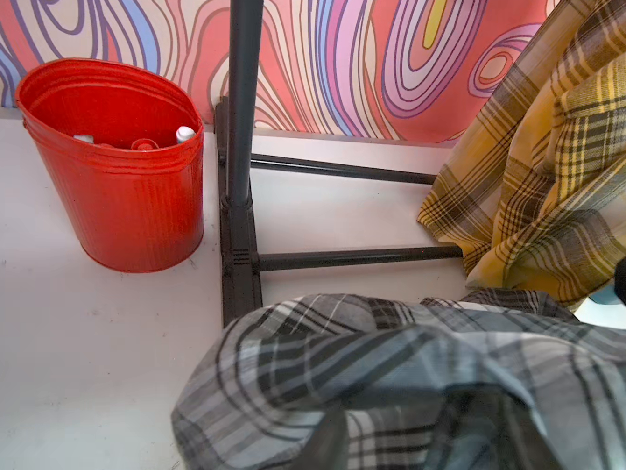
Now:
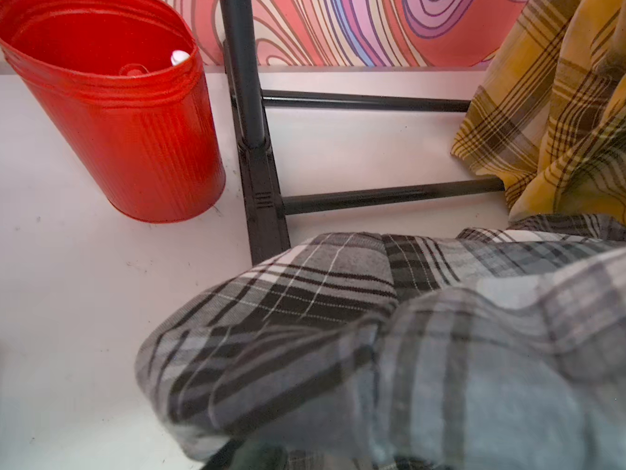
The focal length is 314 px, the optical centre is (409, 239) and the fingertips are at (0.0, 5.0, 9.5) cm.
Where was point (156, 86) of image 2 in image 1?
[162, 158]
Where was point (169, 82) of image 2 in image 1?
[174, 155]
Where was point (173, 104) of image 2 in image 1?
[173, 173]
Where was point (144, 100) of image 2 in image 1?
[148, 169]
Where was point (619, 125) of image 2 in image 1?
[551, 222]
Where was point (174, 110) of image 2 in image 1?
[173, 178]
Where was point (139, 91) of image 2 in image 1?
[145, 162]
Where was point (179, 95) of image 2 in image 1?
[180, 166]
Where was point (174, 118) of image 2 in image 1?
[172, 184]
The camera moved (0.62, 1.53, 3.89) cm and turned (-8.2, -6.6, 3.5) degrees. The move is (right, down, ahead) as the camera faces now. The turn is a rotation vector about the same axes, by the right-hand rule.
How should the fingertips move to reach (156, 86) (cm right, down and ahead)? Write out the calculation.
In image 1: (162, 158)
Lens distortion: small
Corrected for the turn = (162, 158) rotated by (8.2, 6.6, -3.5) degrees = (202, 131)
Disparity in x = 202 - 156 = 46 px
Pixels from centre = 202 - 409 = -207 px
Depth = (focal length * move right - pixels from centre * move ahead) / disparity = (314 * 0.62 - (-207) * 3.89) / 46 = (194.68 - (-805.23)) / 46 = 999.91 / 46 = 21.7 cm
Right of the camera: about -17.6 cm
Down from the camera: about -10.0 cm
From the fingertips = (right, down, depth) - fingertips = (-17.6, -10.0, 21.7) - (0.0, 5.0, 9.5) = (-17.6, -15.0, 12.2) cm
Between the fingers? no
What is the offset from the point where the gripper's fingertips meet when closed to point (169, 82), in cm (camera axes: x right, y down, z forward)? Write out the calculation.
In image 1: (174, 155)
Lens distortion: small, but non-square pixels can throw off triangulation
Estimated depth: about 22.0 cm
Right of the camera: about -16.9 cm
Down from the camera: about -10.4 cm
From the fingertips = (right, down, depth) - fingertips = (-16.9, -10.4, 22.0) - (0.0, 5.0, 9.5) = (-16.9, -15.4, 12.5) cm
Between the fingers? no
